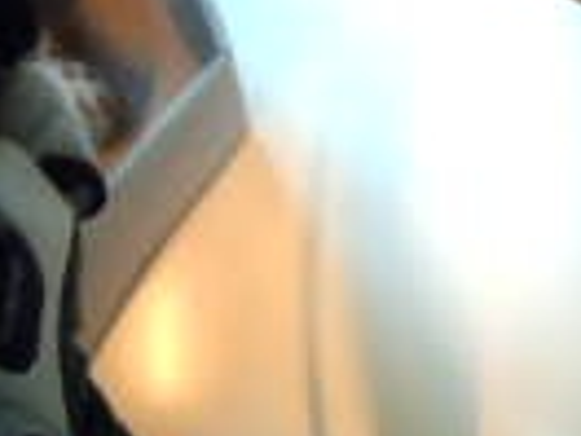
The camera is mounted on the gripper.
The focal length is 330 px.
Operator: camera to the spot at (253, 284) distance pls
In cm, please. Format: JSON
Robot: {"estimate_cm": 30.6}
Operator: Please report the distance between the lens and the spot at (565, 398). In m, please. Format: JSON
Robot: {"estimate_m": 0.321}
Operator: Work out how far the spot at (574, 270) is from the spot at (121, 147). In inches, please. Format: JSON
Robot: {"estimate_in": 19.7}
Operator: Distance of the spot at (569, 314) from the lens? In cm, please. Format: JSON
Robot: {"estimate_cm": 31.7}
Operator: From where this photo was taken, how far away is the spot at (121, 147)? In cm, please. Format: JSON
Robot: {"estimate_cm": 28.8}
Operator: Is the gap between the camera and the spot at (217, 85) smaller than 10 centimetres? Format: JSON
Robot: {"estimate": false}
